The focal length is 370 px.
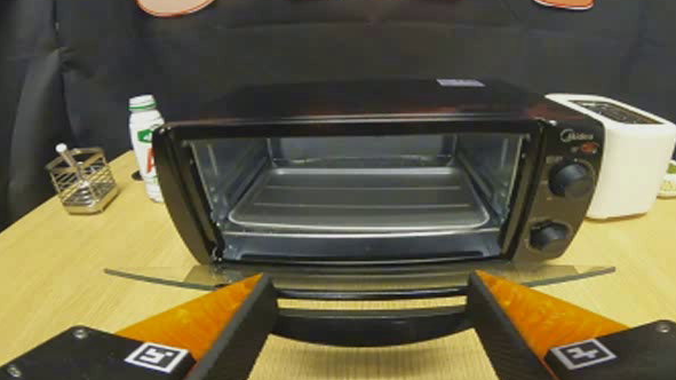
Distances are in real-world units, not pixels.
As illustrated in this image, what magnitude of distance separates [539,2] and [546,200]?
0.660 m

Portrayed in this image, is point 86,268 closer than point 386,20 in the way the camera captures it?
Yes

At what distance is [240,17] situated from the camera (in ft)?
2.397

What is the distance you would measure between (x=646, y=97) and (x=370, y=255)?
883mm

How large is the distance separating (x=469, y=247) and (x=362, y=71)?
0.572 m

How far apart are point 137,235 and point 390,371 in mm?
369

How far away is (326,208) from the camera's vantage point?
0.355 metres

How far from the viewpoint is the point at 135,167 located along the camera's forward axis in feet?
2.256

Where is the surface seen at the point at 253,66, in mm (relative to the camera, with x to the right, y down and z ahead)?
(-200, -316, 786)

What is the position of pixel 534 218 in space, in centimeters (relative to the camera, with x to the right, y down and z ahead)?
(16.1, 3.1, 27.5)

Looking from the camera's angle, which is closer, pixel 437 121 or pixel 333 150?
pixel 437 121

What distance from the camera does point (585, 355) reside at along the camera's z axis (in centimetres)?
6.7

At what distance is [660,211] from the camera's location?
0.382m

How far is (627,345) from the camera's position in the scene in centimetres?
6.5

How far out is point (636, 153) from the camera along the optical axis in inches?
12.84

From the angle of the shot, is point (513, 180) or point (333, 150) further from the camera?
point (333, 150)

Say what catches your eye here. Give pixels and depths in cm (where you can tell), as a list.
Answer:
- small wire holder (81, 179)
- dark handle (370, 324)
- black toaster oven (375, 179): 41.6 cm
- white bottle (141, 133): 47.2 cm
- white toaster (629, 152): 32.9 cm

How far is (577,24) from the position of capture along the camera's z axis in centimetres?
62.5
